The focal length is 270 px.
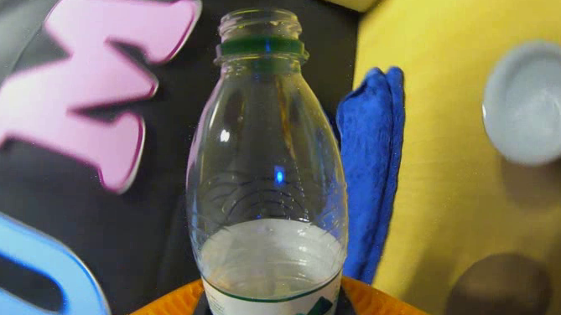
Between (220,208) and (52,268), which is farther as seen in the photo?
(52,268)

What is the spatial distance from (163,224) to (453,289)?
0.356m

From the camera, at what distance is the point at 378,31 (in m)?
0.412

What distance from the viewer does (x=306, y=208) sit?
82 millimetres

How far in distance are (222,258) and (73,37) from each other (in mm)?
482

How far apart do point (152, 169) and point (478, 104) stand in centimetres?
39.6

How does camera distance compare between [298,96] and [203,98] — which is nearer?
[298,96]

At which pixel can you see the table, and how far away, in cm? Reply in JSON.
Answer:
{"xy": [465, 14], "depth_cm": 19.8}

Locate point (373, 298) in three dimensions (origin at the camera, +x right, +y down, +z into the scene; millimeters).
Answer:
(43, 73, 101)

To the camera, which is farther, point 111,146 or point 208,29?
point 208,29

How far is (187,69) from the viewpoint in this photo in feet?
1.233

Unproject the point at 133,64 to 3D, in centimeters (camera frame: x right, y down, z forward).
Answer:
(-22.3, -16.3, 34.4)

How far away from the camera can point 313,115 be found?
8.5 centimetres

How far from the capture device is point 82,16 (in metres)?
0.314

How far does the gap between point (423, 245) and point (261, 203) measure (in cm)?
20.1

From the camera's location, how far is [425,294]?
0.177m

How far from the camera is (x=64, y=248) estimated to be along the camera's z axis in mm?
277

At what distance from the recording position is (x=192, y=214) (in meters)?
0.086
